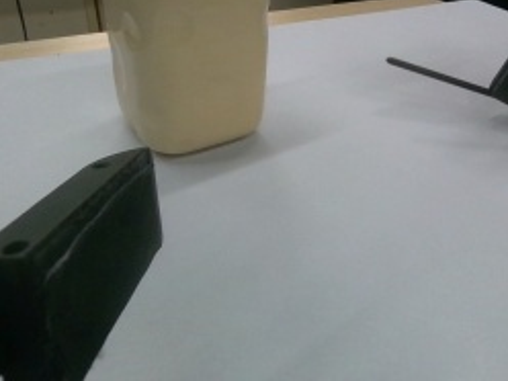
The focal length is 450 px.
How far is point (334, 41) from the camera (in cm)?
48.7
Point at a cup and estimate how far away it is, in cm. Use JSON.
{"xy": [185, 23], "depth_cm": 23.5}
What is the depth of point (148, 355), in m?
0.176
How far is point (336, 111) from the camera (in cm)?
35.9
